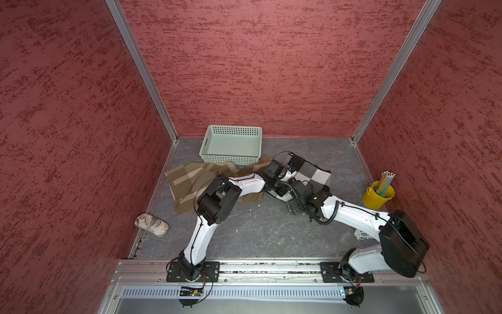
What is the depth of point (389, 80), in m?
0.951
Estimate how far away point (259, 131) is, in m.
1.180
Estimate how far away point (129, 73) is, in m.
0.834
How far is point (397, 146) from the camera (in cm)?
91.2
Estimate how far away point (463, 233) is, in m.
0.617
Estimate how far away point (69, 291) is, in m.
0.572
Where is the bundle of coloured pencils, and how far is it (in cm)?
(386, 177), 84.7 cm
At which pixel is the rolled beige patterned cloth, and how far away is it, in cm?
(158, 227), 83.8 cm
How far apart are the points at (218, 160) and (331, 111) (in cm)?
71.7
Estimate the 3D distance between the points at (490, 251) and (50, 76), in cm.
132.9
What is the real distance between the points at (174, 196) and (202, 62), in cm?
67.1
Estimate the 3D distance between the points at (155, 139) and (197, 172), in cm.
29.1
